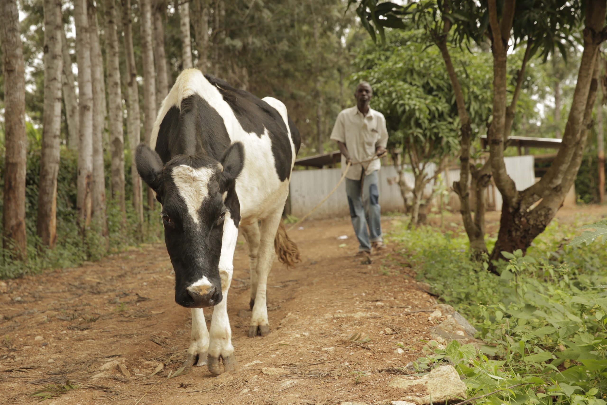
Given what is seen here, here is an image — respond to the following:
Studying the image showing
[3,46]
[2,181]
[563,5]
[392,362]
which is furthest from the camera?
[2,181]

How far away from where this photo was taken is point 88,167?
25.9 ft

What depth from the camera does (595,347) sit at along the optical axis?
8.29 ft

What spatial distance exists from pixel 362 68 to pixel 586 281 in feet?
27.3

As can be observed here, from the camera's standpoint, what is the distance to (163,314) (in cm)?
459

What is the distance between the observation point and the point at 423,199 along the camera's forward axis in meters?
15.9

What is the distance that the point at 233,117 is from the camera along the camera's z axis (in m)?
3.83

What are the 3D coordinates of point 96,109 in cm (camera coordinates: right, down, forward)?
(-405, -183, 923)

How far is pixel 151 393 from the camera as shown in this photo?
109 inches

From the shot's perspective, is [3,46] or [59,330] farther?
[3,46]

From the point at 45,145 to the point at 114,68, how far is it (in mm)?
3379

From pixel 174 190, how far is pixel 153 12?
986 centimetres

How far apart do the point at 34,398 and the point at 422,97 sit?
851 centimetres

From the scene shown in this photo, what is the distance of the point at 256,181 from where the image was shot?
375cm

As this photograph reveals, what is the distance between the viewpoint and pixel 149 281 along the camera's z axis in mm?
6074

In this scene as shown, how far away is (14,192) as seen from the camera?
634 cm

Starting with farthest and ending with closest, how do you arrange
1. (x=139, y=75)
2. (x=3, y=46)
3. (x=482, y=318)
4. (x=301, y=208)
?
(x=139, y=75) → (x=301, y=208) → (x=3, y=46) → (x=482, y=318)

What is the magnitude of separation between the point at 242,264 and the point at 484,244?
352 centimetres

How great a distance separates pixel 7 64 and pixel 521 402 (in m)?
6.95

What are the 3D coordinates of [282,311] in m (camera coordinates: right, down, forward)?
(-0.19, 1.01, 4.36)

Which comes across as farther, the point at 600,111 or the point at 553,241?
the point at 600,111

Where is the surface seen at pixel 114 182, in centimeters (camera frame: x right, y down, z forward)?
(-381, -40, 948)

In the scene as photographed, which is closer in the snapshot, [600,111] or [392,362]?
[392,362]
